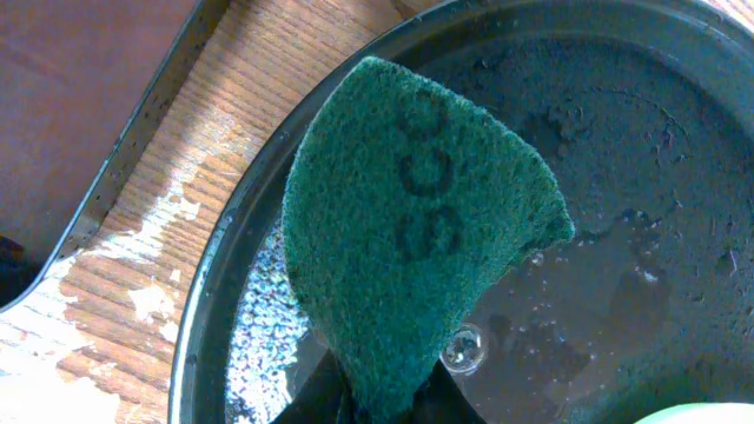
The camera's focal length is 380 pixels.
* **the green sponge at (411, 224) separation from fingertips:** 4.1 cm
